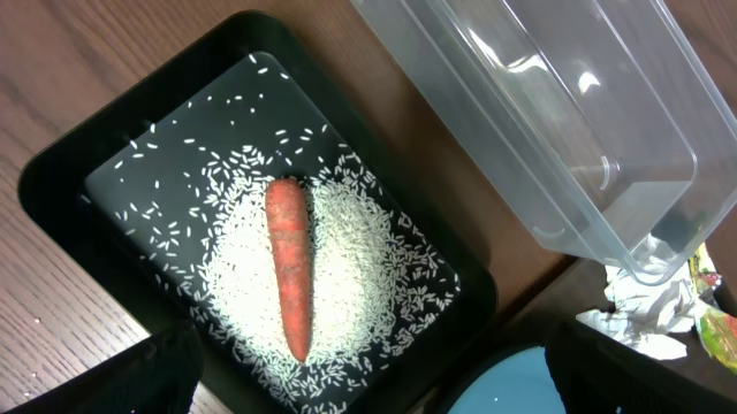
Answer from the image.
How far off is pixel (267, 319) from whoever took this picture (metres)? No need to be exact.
Depth: 0.27 metres.
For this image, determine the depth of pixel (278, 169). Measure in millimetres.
Roughly 276 millimetres from the viewpoint.
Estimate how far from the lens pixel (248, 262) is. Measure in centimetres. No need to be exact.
I'd say 27 centimetres.
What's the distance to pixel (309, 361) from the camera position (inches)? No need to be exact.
Roughly 11 inches from the viewpoint.
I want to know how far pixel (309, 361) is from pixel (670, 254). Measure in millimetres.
I get 261 millimetres.
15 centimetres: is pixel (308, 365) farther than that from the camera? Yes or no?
Yes
